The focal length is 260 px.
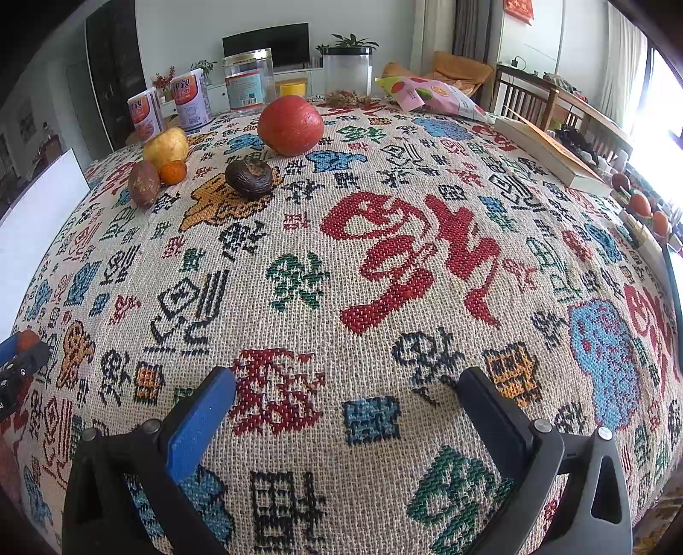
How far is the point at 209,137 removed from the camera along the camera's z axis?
303 mm

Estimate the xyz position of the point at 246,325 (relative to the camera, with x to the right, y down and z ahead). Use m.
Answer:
(-0.050, 0.015, 0.126)

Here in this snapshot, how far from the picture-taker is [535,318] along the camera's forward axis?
12.7 centimetres

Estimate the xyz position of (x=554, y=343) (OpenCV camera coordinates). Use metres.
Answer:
(0.120, 0.027, 0.116)

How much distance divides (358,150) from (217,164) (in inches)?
6.00

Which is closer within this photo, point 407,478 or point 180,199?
point 407,478

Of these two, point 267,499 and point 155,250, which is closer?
point 267,499

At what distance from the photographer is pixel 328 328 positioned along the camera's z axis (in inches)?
4.95

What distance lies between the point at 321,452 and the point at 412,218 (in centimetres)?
15.4

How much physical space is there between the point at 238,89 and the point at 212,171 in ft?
0.793

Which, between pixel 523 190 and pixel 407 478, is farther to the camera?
pixel 523 190

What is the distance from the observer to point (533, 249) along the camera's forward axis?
0.534ft

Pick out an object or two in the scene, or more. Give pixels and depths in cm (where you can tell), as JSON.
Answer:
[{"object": "small dark-orange fruit", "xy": [28, 340]}, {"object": "large red-orange fruit", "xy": [290, 125], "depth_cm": 19.9}, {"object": "book", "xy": [551, 154], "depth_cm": 25.2}, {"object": "dark wrinkled fruit", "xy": [249, 178], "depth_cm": 17.3}]

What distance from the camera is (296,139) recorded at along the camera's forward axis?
0.689ft

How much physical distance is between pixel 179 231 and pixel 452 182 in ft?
0.755

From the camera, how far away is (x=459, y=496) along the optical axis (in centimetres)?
7.8

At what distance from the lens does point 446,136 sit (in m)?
0.282

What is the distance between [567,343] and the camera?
4.54 inches
